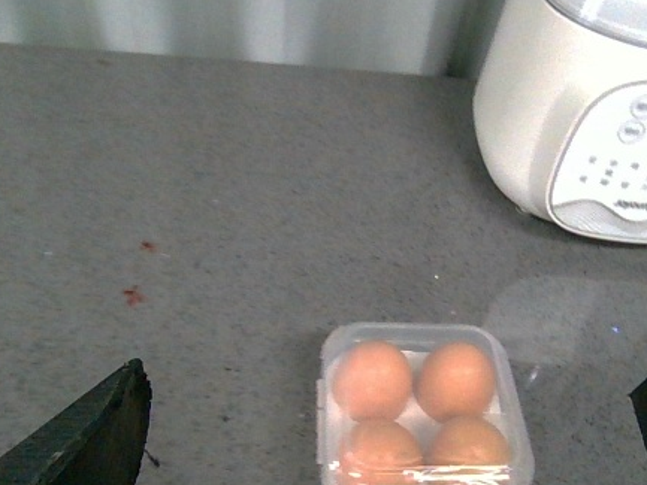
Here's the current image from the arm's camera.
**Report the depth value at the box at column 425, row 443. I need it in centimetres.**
27.7 cm

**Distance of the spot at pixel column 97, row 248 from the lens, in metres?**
0.422 m

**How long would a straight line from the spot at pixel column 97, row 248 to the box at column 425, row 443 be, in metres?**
0.268 m

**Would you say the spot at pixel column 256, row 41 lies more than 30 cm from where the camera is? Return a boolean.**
true

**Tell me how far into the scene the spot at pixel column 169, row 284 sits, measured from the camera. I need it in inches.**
15.8 in

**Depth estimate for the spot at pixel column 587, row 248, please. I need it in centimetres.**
47.0 cm

